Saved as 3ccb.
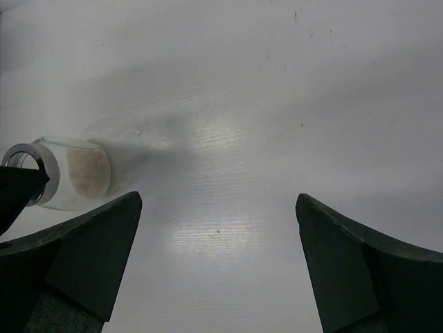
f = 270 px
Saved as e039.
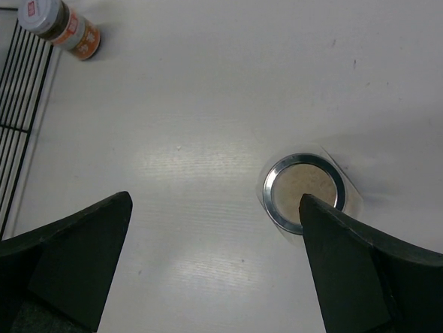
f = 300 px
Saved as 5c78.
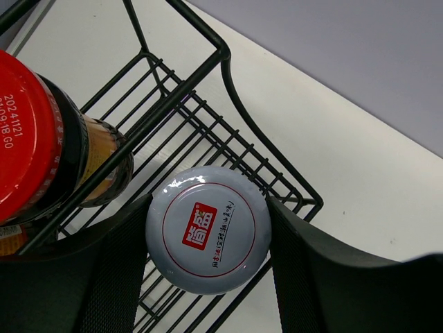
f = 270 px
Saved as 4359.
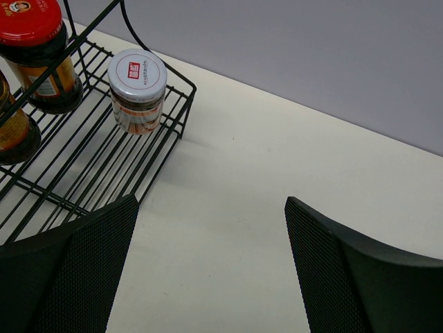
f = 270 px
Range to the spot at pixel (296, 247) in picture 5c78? 88mm
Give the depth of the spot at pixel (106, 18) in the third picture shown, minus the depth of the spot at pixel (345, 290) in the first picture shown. 283mm
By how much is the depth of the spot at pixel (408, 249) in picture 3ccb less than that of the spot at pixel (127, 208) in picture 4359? 62mm
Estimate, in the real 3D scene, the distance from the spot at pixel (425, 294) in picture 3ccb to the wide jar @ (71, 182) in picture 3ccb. 344mm
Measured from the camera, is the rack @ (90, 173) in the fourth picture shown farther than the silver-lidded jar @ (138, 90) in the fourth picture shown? Yep
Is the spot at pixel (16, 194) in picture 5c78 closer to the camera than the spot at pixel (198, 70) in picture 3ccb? Yep
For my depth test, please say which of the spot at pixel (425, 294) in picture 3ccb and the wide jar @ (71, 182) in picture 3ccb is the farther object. The wide jar @ (71, 182) in picture 3ccb
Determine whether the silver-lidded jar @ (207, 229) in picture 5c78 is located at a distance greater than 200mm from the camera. Nope
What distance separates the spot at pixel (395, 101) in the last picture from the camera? 580mm
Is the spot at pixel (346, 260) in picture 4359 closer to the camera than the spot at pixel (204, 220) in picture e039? Yep
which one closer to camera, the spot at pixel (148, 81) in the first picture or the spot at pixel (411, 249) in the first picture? The spot at pixel (411, 249) in the first picture
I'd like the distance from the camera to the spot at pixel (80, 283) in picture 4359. 92mm
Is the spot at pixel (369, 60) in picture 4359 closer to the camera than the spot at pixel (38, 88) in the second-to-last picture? Nope
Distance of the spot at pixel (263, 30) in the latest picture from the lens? 488mm
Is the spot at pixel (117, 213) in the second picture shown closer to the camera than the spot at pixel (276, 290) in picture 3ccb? Yep
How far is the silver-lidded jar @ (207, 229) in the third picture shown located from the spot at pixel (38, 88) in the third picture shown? 87mm
